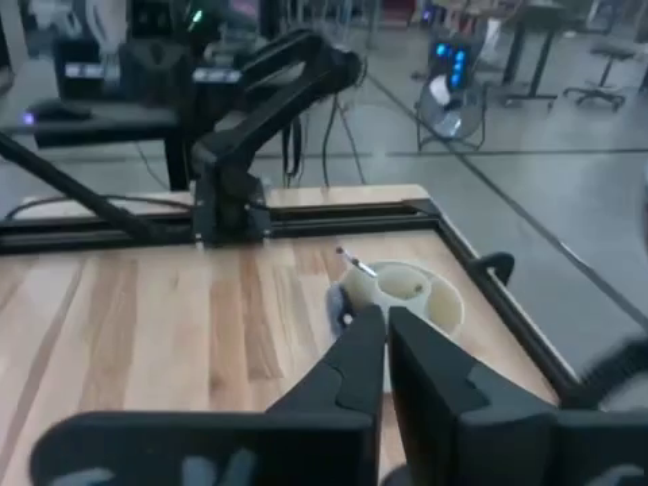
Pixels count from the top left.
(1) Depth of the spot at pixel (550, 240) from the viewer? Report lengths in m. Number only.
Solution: 2.399
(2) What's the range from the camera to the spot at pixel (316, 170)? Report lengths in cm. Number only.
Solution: 286.1
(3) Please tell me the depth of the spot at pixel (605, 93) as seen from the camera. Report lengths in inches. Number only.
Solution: 179.5
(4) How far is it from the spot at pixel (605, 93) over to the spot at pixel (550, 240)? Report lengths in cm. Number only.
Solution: 322.0
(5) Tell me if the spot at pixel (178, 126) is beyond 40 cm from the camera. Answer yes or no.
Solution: Yes.
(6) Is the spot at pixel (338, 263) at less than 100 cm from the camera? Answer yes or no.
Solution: Yes.
